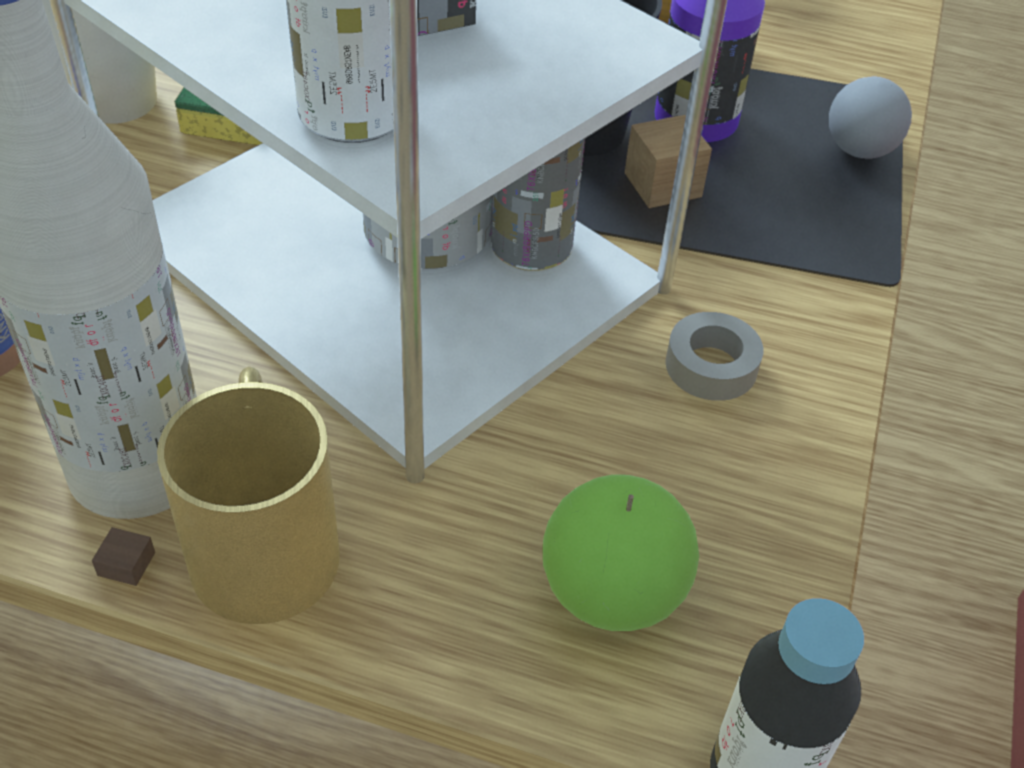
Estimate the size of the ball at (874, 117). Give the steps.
True span ≈ 5.5 cm
Endpoints: (829, 117), (911, 117)
Span in the image = 911 - 829 = 82 px
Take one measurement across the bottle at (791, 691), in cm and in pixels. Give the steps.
True span ≈ 4.6 cm
Endpoints: (741, 672), (854, 715)
Span in the image = √((854 - 741)² + (715 - 672)²) = 121 px
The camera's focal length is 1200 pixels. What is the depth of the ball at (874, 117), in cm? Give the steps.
Depth = focal length · true span / span in the image = 1200 · 5.5 / 82 = 80.5 cm
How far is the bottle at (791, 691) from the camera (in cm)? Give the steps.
Depth = focal length · true span / span in the image = 1200 · 4.6 / 121 = 45.6 cm
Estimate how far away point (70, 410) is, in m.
0.567
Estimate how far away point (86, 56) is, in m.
0.811
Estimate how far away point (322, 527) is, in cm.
56.9
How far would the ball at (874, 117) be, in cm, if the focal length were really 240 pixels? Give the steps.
Depth = focal length · true span / span in the image = 240 · 5.5 / 82 = 16.1 cm
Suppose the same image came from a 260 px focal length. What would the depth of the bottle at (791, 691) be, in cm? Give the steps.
Depth = focal length · true span / span in the image = 260 · 4.6 / 121 = 9.9 cm
